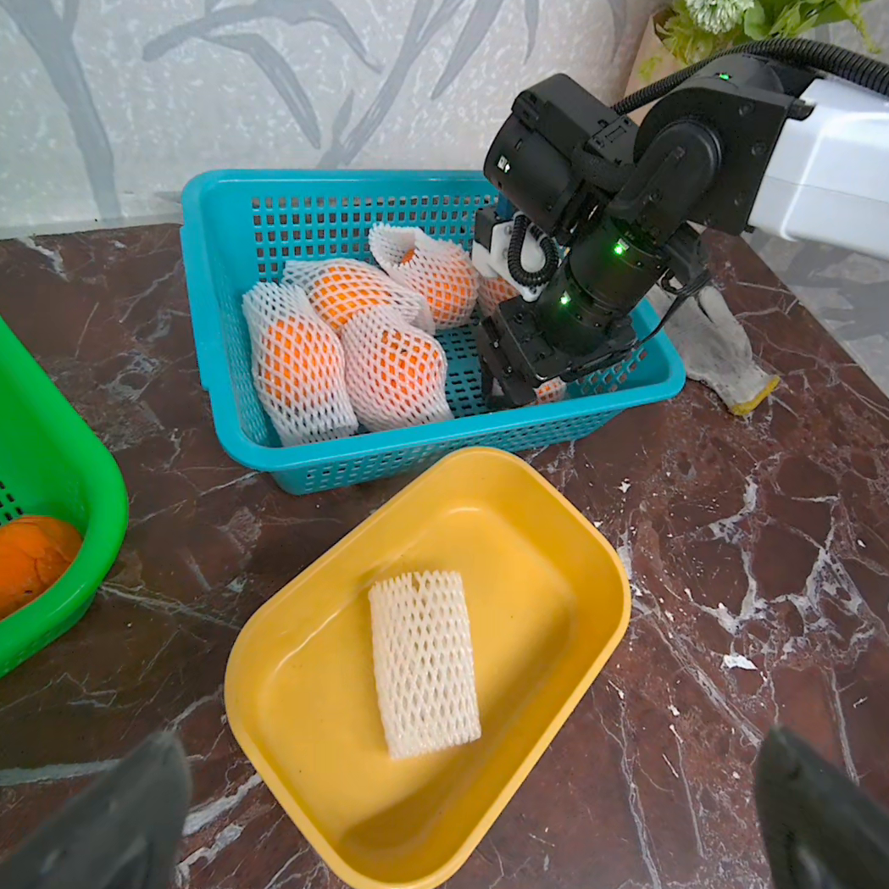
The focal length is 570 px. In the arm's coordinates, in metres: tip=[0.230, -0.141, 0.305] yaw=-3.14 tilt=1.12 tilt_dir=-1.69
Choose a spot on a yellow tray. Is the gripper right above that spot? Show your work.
Yellow tray: pixel (486, 465)
Spot straight below the gripper: (346, 853)
Error right in the image ≈ 0.072 m
Error up in the image ≈ 0.223 m
Image right, in the arm's axes = (cos(yaw), sin(yaw)) = (cos(-3.14), sin(-3.14)) = (-1.000, -0.002)
Image up, in the arm's axes = (-sin(yaw), cos(yaw)) = (0.002, -1.000)
Move = error right × image right + error up × image up = 0.072 × (-1.000, -0.002) + 0.223 × (0.002, -1.000) = (-0.072, -0.223) m
Goal = tip + move = (0.230, -0.141) + (-0.072, -0.223) = (0.158, -0.364) m
Distance to move = √((-0.072)² + (-0.223)²) = 0.234 m
Lined up (within 0.02 m)? 0.234 ≥ 0.02, so no
